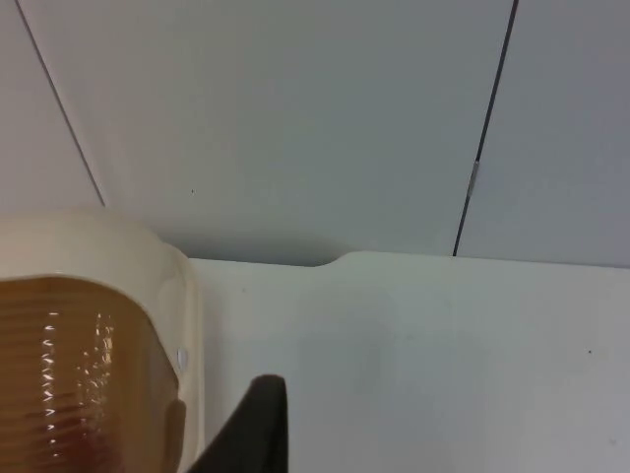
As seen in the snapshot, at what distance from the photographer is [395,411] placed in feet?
1.880

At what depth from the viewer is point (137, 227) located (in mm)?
450

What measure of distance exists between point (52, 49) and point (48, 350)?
0.958 ft

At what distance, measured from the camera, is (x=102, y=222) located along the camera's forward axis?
0.415 metres

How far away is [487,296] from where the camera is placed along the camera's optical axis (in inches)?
26.05

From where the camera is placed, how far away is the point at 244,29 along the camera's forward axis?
489mm

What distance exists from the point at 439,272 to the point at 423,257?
0.089ft

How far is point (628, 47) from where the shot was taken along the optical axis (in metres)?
0.462

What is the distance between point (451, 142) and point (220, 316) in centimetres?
30.3

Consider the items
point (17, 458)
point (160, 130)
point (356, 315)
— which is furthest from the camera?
point (356, 315)

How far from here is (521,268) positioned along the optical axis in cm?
68.6

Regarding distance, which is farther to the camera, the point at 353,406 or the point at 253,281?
the point at 253,281

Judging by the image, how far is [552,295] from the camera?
660 millimetres

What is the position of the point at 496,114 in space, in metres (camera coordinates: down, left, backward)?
(-0.121, -0.160, -0.527)

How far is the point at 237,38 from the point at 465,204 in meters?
0.283

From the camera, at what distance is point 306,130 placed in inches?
22.37

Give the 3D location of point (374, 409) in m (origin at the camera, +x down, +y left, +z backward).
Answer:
(0.149, -0.058, -0.574)

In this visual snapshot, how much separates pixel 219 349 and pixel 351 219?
20.1cm

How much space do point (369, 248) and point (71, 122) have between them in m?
0.345

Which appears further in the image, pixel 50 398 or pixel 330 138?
pixel 330 138

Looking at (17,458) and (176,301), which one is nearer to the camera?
(17,458)

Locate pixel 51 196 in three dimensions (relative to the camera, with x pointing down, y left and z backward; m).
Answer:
(-0.065, 0.299, -0.691)

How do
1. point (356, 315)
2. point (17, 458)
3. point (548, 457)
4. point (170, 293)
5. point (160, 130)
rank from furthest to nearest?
point (356, 315), point (160, 130), point (548, 457), point (170, 293), point (17, 458)
